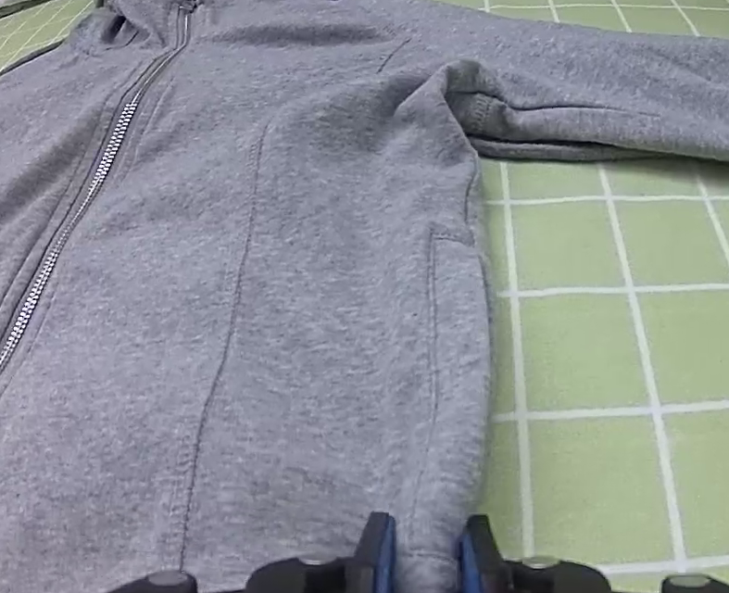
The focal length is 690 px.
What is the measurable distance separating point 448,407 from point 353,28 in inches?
9.24

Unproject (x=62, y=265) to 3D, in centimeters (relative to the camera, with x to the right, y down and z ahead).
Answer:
(-12.0, -1.4, 25.6)

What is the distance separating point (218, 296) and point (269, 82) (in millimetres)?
137

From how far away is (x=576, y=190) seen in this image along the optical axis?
0.250 meters

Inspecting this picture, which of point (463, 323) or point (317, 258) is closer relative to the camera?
point (463, 323)

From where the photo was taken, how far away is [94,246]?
25.9 cm

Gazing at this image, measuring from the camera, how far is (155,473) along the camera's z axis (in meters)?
0.173

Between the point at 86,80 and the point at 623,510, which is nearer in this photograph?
the point at 623,510

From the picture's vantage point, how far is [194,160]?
0.925ft

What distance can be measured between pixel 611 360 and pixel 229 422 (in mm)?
111

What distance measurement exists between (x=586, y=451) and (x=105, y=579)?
0.418 ft

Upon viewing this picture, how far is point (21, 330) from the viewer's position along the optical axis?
23.6 centimetres

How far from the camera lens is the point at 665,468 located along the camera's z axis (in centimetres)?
16.6

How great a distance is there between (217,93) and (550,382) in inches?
8.48

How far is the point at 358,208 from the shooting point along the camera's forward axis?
247mm

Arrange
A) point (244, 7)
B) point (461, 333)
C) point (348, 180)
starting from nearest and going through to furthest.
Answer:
point (461, 333) → point (348, 180) → point (244, 7)

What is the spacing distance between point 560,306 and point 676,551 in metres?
0.088

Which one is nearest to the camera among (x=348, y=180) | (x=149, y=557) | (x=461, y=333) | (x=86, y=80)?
(x=149, y=557)

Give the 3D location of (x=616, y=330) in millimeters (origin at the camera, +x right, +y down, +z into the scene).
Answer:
(77, 10, 201)

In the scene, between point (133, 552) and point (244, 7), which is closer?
point (133, 552)

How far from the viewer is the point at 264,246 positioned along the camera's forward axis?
235 millimetres

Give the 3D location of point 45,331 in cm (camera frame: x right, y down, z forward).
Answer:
(-11.6, 1.0, 23.1)

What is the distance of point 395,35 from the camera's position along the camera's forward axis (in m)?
0.323
